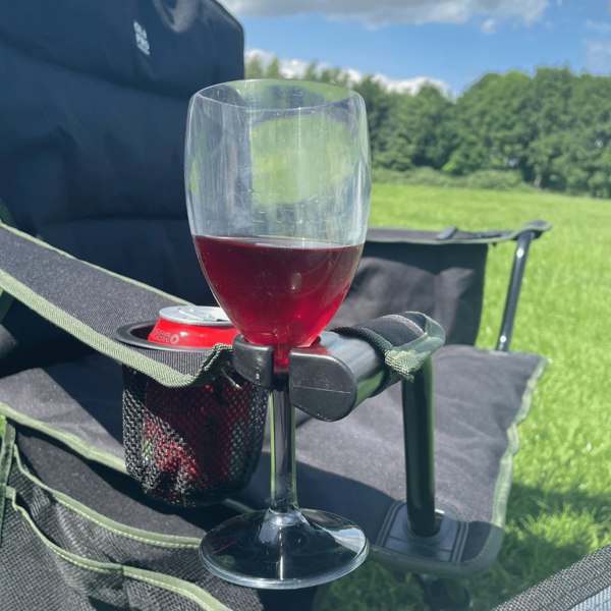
How far does the wine glass extend at its longest? Don't use digits.
Nine inches.
Set the gripper width for the wine glass: how wide is it? Don't use digits.
Three inches.
Looking at the picture, what's the actual width of the mesh cup holder? Don't use digits.
Three inches.
